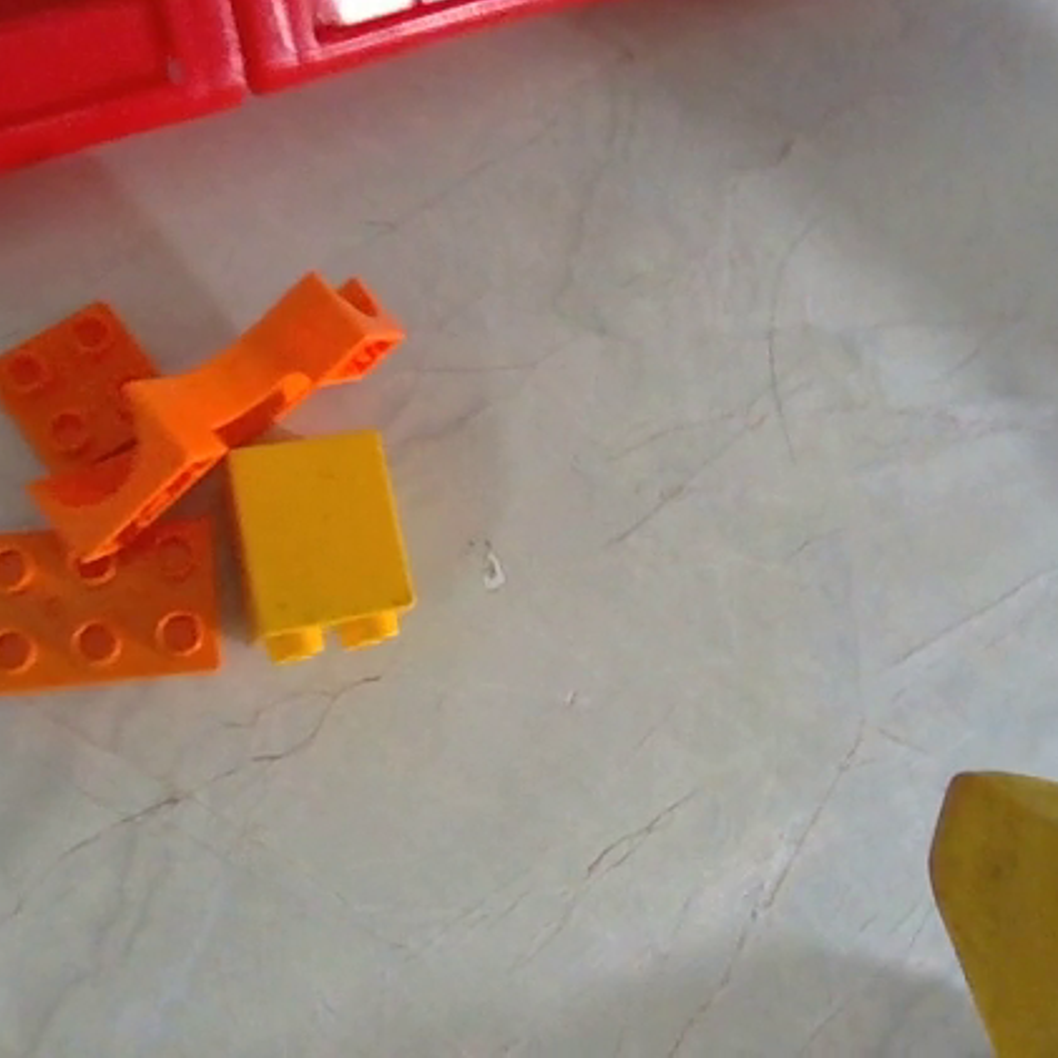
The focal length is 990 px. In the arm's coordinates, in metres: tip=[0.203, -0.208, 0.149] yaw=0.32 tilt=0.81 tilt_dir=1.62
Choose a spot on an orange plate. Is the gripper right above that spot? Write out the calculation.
Orange plate: at (89, 604)
Spot straight below the gripper: (272, 805)
Gap right in the picture ≈ -0.041 m
Gap up in the picture ≈ 0.040 m
Picture right, in the arm's axes = (cos(yaw), sin(yaw)) = (cos(0.32), sin(0.32)) = (0.949, 0.315)
Picture up, in the arm's axes = (-sin(yaw), cos(yaw)) = (-0.315, 0.949)
Move = gap right × picture right + gap up × picture up = -0.041 × (0.949, 0.315) + 0.040 × (-0.315, 0.949) = (-0.052, 0.025) m
Target = tip + move = (0.203, -0.208) + (-0.052, 0.025) = (0.151, -0.183) m
Length of the move = √((-0.052)² + 0.025²) = 0.058 m
Lined up (within 0.02 m)? 0.058 ≥ 0.02, so no
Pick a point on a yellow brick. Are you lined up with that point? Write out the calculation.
Yellow brick: at (317, 541)
Spot straight below the gripper: (272, 805)
Gap right in the picture ≈ 0.003 m
Gap up in the picture ≈ 0.052 m
Picture right, in the arm's axes = (cos(yaw), sin(yaw)) = (cos(0.32), sin(0.32)) = (0.949, 0.315)
Picture up, in the arm's axes = (-sin(yaw), cos(yaw)) = (-0.315, 0.949)
Move = gap right × picture right + gap up × picture up = 0.003 × (0.949, 0.315) + 0.052 × (-0.315, 0.949) = (-0.014, 0.050) m
Target = tip + move = (0.203, -0.208) + (-0.014, 0.050) = (0.189, -0.158) m
Length of the move = √((-0.014)² + 0.050²) = 0.052 m
Lined up (within 0.02 m)? 0.052 ≥ 0.02, so no
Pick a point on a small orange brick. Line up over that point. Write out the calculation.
Small orange brick: at (71, 383)
Spot straight below the gripper: (272, 805)
Gap right in the picture ≈ -0.049 m
Gap up in the picture ≈ 0.089 m
Picture right, in the arm's axes = (cos(yaw), sin(yaw)) = (cos(0.32), sin(0.32)) = (0.949, 0.315)
Picture up, in the arm's axes = (-sin(yaw), cos(yaw)) = (-0.315, 0.949)
Move = gap right × picture right + gap up × picture up = -0.049 × (0.949, 0.315) + 0.089 × (-0.315, 0.949) = (-0.075, 0.069) m
Target = tip + move = (0.203, -0.208) + (-0.075, 0.069) = (0.128, -0.139) m
Length of the move = √((-0.075)² + 0.069²) = 0.102 m
Lined up before moving (within 0.02 m)? 0.102 ≥ 0.02, so no
